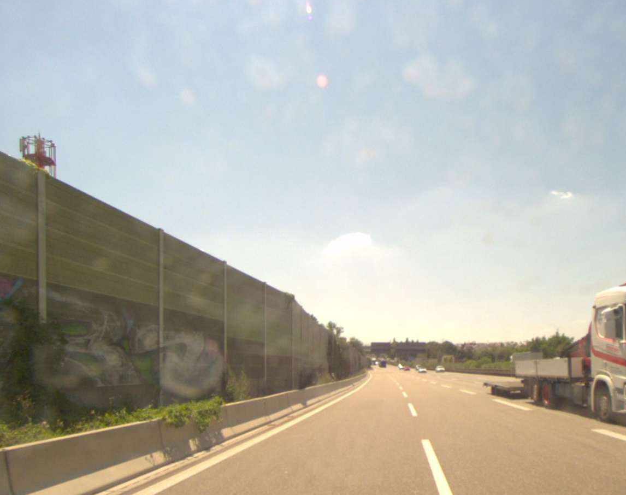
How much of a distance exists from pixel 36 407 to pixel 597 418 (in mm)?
14086

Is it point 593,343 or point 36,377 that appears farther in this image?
point 593,343

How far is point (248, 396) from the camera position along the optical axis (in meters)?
17.6

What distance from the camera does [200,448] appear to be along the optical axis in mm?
10059

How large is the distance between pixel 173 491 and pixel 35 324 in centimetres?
444

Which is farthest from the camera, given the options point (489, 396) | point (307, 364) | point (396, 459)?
point (307, 364)

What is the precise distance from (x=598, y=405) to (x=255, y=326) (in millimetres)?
12871

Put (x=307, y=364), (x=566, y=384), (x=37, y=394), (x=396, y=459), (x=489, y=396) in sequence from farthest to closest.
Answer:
1. (x=307, y=364)
2. (x=489, y=396)
3. (x=566, y=384)
4. (x=37, y=394)
5. (x=396, y=459)

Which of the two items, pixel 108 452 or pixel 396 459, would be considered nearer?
pixel 108 452

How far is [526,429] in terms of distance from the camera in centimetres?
1176

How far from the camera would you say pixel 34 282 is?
9.86m

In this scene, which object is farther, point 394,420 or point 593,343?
point 394,420

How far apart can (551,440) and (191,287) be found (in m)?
10.9

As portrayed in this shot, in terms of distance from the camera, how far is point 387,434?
38.9 feet

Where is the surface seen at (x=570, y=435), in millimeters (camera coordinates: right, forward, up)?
(5971, 10261, -4216)

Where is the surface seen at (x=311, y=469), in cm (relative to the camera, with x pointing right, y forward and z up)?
(-5, 798, -374)

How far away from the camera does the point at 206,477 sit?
782 centimetres

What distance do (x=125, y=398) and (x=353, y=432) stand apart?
561 centimetres

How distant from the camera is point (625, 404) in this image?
11986 mm

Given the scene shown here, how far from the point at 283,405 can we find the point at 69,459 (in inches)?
468

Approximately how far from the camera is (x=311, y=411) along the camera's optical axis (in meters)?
20.6

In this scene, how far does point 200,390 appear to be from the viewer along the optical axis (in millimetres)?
15150

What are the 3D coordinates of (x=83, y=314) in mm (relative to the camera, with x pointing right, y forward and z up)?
(-4676, 10974, -1468)
